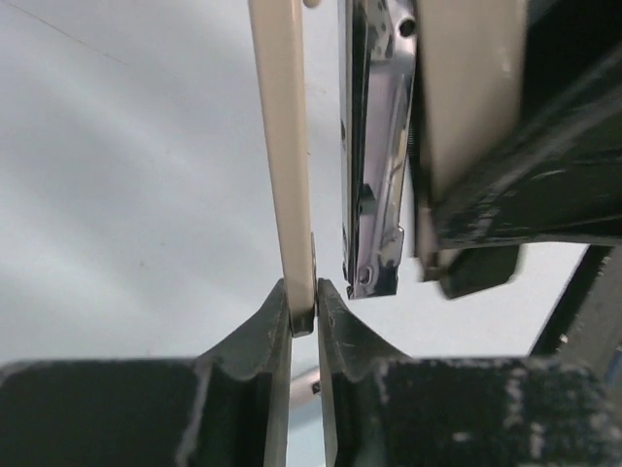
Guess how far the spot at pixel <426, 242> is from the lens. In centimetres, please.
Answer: Estimated at 11.7cm.
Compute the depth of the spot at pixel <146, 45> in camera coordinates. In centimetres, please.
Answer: That's 21.0cm.
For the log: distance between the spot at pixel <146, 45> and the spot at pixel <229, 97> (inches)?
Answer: About 2.1in, straight-line.
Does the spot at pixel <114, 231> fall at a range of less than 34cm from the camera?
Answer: Yes.
